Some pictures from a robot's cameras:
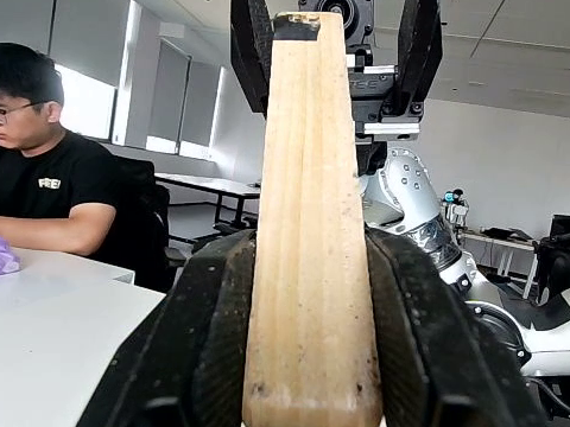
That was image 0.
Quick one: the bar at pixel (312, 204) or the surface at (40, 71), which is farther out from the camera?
surface at (40, 71)

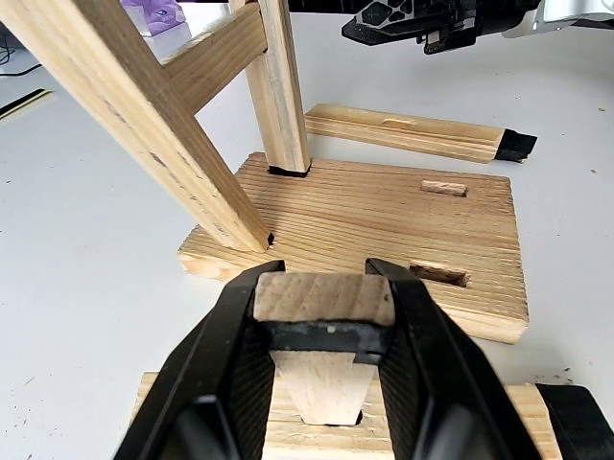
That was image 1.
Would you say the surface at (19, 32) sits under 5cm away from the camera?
no

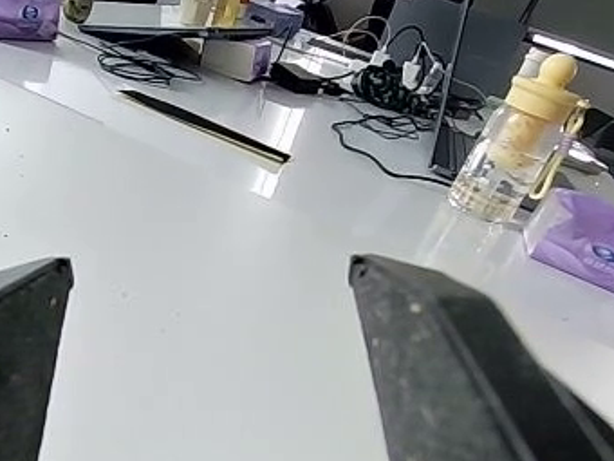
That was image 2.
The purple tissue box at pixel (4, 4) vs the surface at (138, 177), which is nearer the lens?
surface at (138, 177)

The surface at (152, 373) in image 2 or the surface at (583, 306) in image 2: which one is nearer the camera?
surface at (152, 373) in image 2

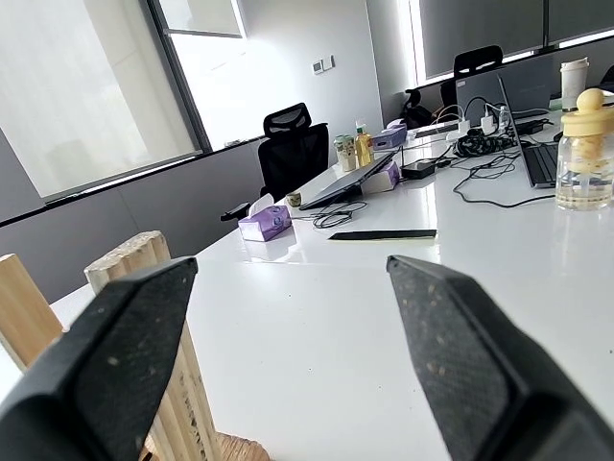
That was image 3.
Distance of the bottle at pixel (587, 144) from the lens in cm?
45.5

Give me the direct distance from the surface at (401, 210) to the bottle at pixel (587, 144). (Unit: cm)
33.4

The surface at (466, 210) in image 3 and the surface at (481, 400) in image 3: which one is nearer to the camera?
surface at (481, 400) in image 3

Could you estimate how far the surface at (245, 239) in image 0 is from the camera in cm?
8.9

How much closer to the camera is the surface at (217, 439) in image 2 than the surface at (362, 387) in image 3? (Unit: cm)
6.6

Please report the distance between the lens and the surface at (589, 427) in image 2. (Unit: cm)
6.2

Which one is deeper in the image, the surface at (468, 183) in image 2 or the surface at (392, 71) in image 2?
surface at (392, 71) in image 2

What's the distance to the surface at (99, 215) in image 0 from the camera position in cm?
99.4

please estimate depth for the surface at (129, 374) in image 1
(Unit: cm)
18.3

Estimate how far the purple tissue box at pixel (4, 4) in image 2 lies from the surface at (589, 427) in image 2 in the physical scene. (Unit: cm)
76.6

